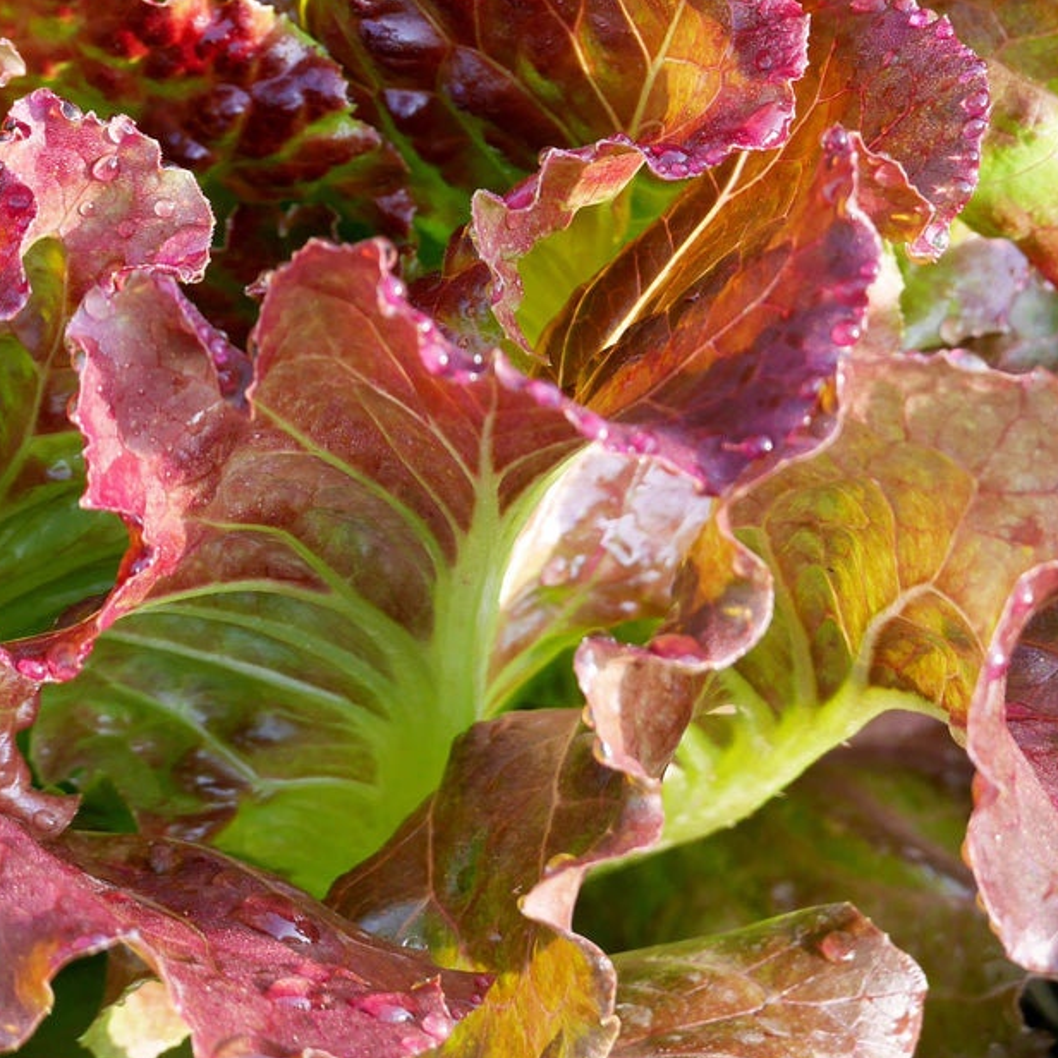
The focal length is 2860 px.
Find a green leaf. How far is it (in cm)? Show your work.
Location: (297, 559)
Opposite edges: (236, 849), (370, 243)
Size in pixels = sqrt((370 - 236)**2 + (849 - 243)**2) = 621 px
Real size ~ 8.0 cm
Depth = focal length * real size / size in pixels = 2860 * 8.0 / 621 = 36.8 cm
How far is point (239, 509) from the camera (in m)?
0.358
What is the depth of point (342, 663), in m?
0.388
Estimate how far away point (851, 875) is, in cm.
44.6
